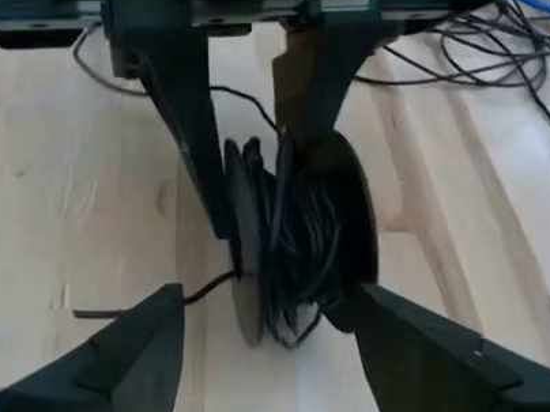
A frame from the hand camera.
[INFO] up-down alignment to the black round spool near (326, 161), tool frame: 28 millimeters up.
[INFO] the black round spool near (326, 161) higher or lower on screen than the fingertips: Higher.
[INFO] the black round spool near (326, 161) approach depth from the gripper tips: 42 millimeters.
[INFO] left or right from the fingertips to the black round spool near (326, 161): Right.
